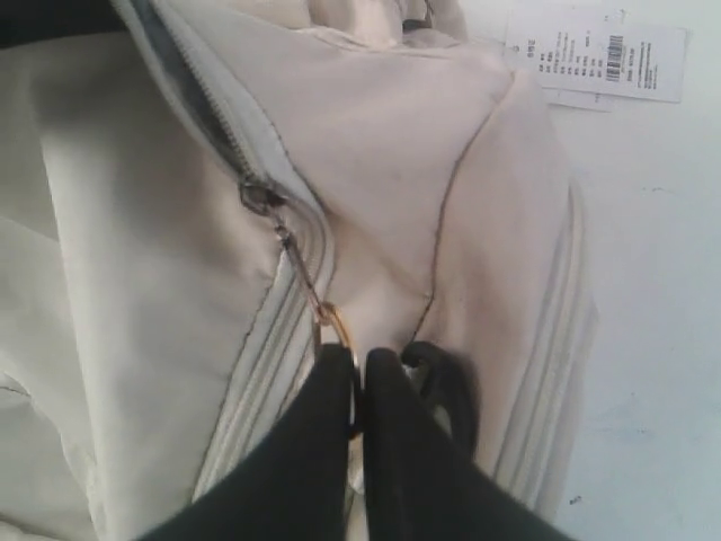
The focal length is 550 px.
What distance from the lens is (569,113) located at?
351 millimetres

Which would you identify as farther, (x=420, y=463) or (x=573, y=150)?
(x=573, y=150)

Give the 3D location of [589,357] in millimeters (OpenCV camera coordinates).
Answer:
(137, 66, 334)

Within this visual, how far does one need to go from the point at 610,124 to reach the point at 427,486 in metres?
0.331

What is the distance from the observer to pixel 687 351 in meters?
0.329

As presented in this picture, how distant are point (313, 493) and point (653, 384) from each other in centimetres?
32.0

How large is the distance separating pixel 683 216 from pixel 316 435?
0.327 meters

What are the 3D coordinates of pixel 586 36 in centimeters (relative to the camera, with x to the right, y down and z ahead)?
(14.4, -13.4, 35.5)

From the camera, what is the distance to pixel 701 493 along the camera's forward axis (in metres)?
0.320

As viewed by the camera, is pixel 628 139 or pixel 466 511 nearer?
pixel 466 511

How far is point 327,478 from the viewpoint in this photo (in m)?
0.073

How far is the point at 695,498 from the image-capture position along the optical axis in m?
0.321

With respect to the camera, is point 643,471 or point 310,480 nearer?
point 310,480

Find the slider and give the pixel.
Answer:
(257, 194)

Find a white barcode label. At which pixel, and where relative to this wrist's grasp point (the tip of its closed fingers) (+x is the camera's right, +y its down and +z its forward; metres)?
(598, 61), offset (0.151, -0.149, 0.232)

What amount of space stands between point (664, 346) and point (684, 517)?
97mm

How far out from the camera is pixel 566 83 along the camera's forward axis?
353 millimetres

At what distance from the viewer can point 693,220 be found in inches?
13.23

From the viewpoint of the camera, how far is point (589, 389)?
333 millimetres
